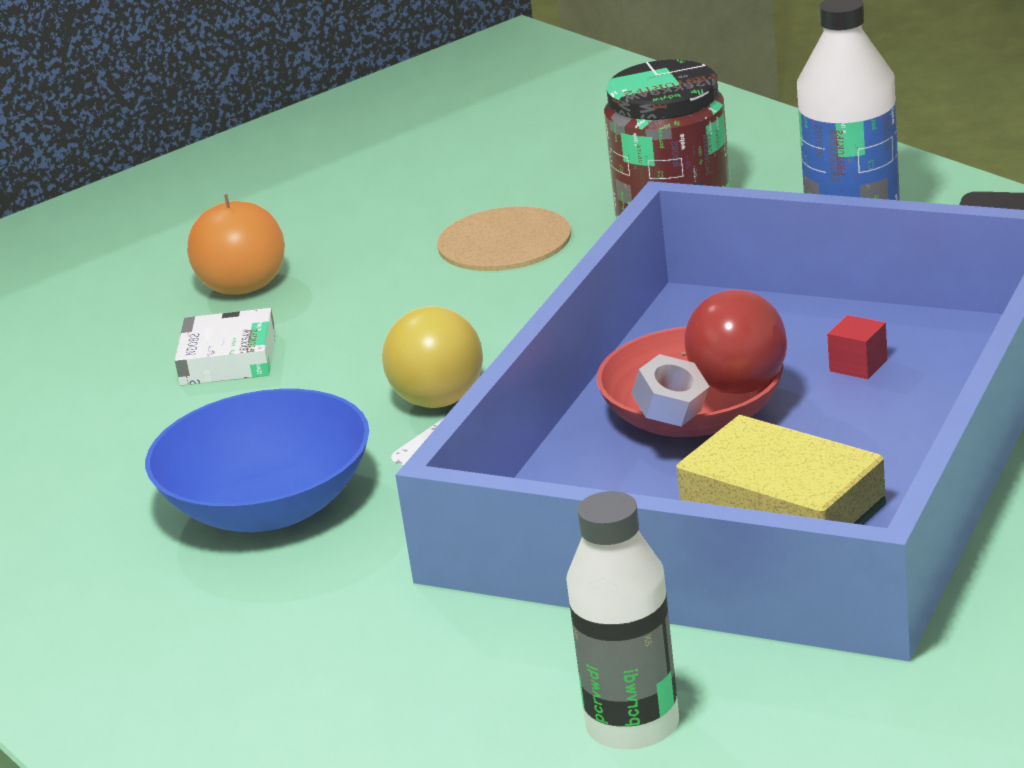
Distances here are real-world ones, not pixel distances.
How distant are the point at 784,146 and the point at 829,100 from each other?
0.248m

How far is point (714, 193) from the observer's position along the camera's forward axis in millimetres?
1647

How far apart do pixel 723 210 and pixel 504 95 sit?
44.6 cm

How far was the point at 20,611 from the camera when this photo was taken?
56.28 inches

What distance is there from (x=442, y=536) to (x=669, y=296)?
368 mm

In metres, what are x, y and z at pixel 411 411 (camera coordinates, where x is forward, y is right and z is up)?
(1.586, -0.067, -0.018)

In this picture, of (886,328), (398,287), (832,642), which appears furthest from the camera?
(398,287)

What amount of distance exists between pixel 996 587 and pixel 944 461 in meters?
0.081

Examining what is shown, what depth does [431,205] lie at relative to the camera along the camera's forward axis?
1868 mm

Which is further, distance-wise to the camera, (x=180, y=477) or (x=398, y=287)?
(x=398, y=287)

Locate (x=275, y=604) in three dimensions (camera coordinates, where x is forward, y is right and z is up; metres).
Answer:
(1.403, -0.139, -0.130)

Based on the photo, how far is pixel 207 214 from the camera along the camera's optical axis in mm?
1747

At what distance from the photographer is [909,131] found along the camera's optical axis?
3.530 m

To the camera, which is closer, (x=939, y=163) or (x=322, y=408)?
(x=322, y=408)

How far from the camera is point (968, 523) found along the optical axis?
137.0 cm

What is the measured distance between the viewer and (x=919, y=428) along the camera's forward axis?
1.483m

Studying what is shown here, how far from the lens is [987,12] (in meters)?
3.904

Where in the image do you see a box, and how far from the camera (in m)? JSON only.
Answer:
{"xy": [225, 346], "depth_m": 1.653}
